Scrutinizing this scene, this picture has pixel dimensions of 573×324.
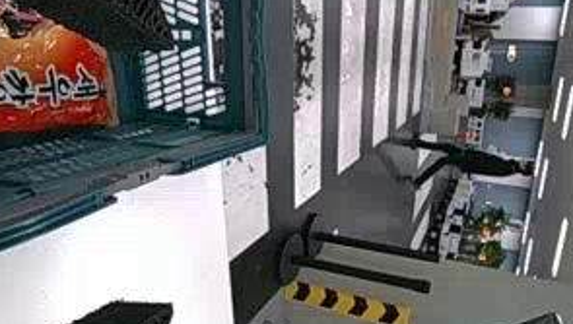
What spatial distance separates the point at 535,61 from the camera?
40.520 ft

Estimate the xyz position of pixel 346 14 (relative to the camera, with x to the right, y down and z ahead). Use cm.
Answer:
(43.8, -105.8, 302.1)

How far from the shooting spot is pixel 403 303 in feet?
8.002

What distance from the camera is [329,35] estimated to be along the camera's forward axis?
2.793 metres

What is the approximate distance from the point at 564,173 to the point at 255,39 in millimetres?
9863

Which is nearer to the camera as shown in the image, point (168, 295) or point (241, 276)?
point (168, 295)

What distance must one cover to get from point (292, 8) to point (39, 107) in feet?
6.993

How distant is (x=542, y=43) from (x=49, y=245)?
577.98 inches

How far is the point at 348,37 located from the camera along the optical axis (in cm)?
310.7

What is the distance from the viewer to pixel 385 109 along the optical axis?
14.196ft

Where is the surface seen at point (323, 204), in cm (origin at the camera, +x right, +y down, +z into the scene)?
(27.9, 31.8, 309.8)

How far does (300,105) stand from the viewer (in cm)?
255.7

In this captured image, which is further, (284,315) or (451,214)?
(451,214)

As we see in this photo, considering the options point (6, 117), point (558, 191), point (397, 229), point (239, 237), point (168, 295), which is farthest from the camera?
point (558, 191)

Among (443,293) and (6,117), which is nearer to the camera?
(6,117)

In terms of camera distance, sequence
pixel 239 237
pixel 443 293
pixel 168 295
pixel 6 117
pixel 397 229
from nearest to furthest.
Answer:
pixel 6 117 → pixel 168 295 → pixel 239 237 → pixel 443 293 → pixel 397 229

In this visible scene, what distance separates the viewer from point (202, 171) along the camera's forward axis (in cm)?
59.4

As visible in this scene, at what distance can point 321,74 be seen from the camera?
2770 mm

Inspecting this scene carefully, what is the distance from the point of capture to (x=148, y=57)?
0.455m

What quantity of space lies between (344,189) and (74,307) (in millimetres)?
3150

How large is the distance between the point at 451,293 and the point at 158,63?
8.447 ft

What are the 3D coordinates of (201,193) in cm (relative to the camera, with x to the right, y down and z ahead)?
(-11.6, 4.3, 59.5)

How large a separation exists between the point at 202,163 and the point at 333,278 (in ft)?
8.153
